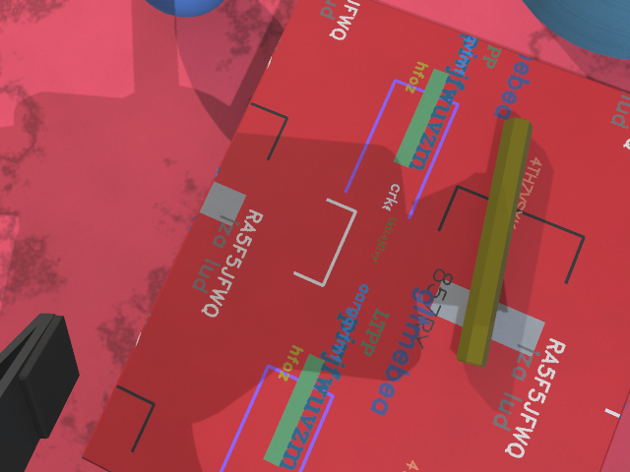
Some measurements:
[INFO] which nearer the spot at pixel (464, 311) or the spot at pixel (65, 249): the spot at pixel (464, 311)
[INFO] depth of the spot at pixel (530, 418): 6 inches
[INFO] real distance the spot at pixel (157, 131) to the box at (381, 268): 4 inches
